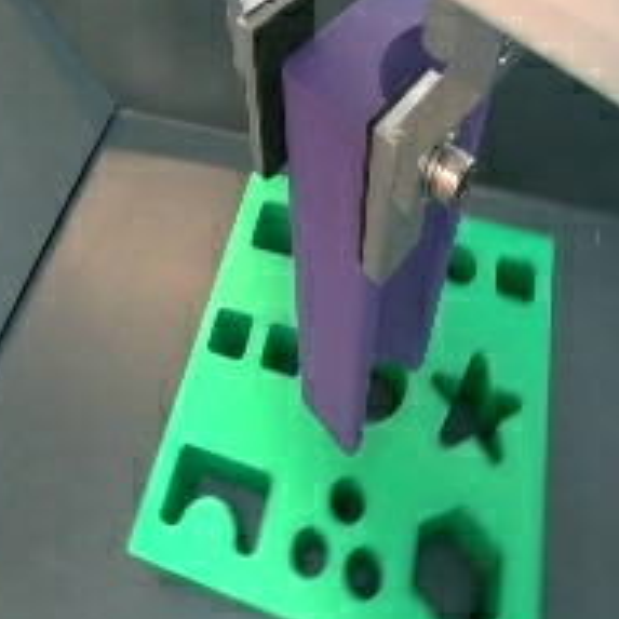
What distance separates pixel (500, 384) from the camera? Use a full sentence. -> The camera is separated from pixel (500, 384) by 12.6 inches.
how far away is the bar seen at (345, 244) from the camera in this shot
Use a full sentence. -> The range from the camera to the bar seen at (345, 244) is 5.9 inches.
please estimate depth for pixel (27, 59)
Use a full sentence. -> The camera depth at pixel (27, 59) is 18.1 inches.
What's the spatial distance between pixel (390, 601) and the bar seen at (345, 244)? Use a full sentence. -> Between pixel (390, 601) and the bar seen at (345, 244), the distance is 7.4 inches.
Quick one: depth of pixel (170, 234)? Use a full sentence. -> The distance between the lens and pixel (170, 234) is 17.5 inches.
I'm trying to tell which is farther from the camera, pixel (390, 601) or pixel (98, 393). Use a full sentence. -> Measured from the camera, the farther of pixel (390, 601) and pixel (98, 393) is pixel (98, 393).
If I drew a straight line from pixel (98, 393) to pixel (170, 234), how long would it be? Use a full sentence. -> The straight-line distance between pixel (98, 393) and pixel (170, 234) is 4.7 inches.
How far back from the lens is pixel (614, 244)? Use a full sentence. -> From where the picture was taken, pixel (614, 244) is about 16.3 inches away.
